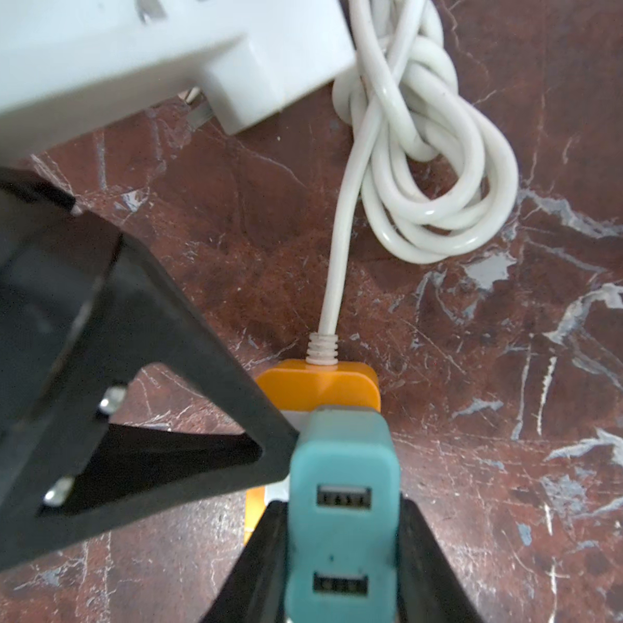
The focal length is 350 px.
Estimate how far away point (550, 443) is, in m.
0.151
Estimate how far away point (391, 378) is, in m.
0.158
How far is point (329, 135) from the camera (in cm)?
16.6
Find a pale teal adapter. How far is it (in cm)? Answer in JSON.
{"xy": [344, 504], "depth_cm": 8.0}
